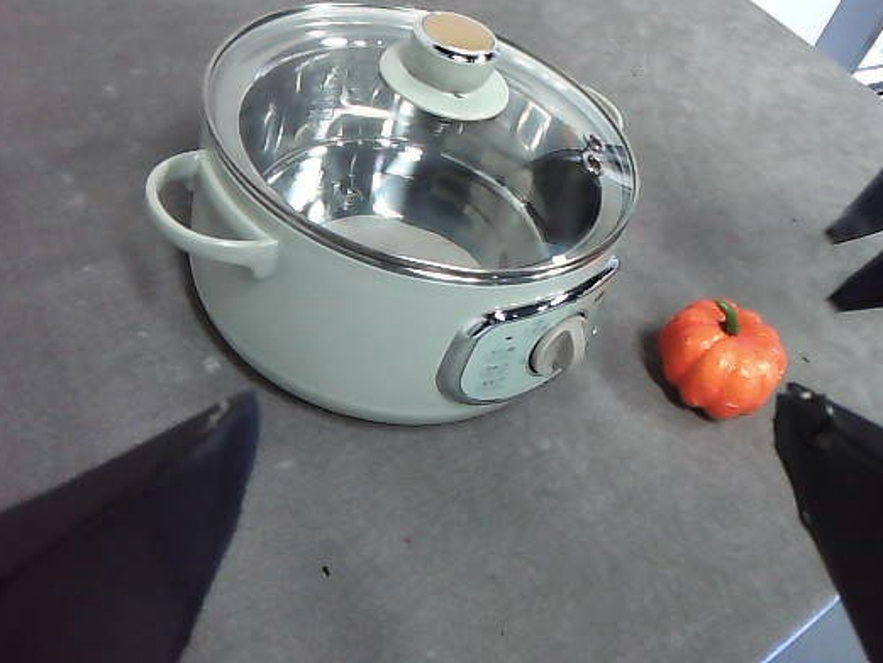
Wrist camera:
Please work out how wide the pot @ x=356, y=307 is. ~22.3 centimetres.
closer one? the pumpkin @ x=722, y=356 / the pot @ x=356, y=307 The pot.
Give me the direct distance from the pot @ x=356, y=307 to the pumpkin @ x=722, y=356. ~24.9 centimetres.
